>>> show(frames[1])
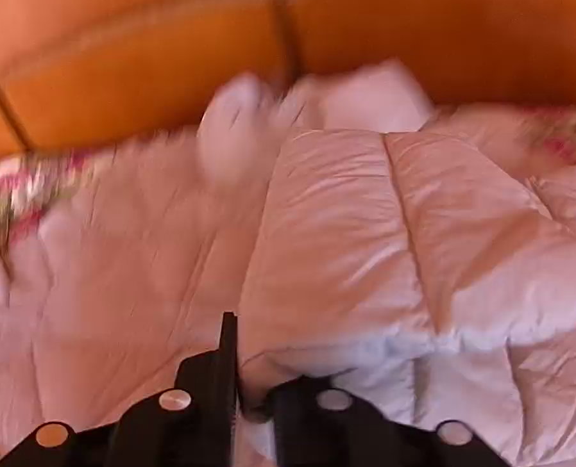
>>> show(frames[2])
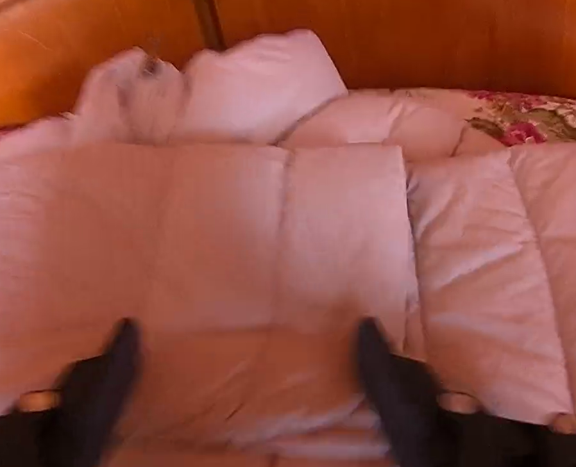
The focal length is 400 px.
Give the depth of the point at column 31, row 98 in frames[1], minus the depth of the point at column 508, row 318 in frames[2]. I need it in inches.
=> 11.4 inches
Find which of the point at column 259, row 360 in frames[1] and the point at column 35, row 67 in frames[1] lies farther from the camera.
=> The point at column 35, row 67 in frames[1]
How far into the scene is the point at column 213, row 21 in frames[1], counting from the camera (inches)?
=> 13.3 inches
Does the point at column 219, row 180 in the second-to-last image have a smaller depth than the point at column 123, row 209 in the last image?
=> No
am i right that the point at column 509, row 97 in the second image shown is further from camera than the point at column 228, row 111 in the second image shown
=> Yes
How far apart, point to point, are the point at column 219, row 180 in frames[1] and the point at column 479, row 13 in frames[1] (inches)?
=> 11.3 inches
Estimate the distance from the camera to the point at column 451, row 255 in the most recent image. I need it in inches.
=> 5.7 inches
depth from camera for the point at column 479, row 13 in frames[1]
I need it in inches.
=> 11.7 inches
